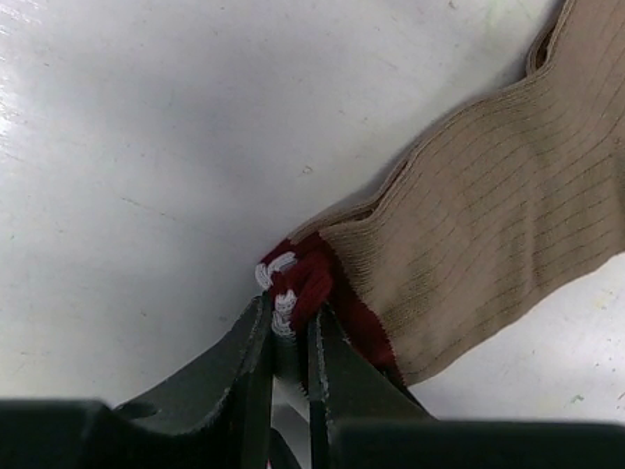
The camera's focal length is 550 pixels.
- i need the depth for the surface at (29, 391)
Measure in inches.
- Around 6 in.
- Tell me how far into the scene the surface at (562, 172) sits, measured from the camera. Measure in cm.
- That's 17 cm.
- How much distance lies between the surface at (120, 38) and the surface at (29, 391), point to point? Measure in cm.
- That's roughly 10 cm.
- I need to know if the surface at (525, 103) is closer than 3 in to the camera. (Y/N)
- N
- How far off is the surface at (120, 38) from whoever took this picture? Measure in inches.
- It's 5 in away.
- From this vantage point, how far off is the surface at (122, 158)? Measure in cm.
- Roughly 13 cm from the viewpoint.
